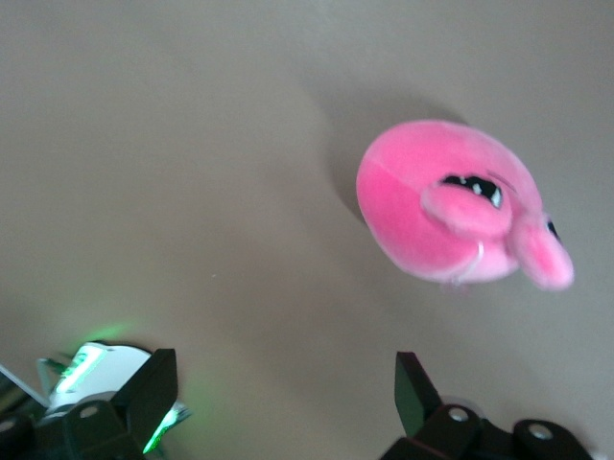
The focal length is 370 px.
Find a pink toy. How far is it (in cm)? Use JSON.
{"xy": [451, 201], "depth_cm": 26.4}
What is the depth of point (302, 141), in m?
0.413
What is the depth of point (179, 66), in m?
0.399
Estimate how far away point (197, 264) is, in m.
0.481
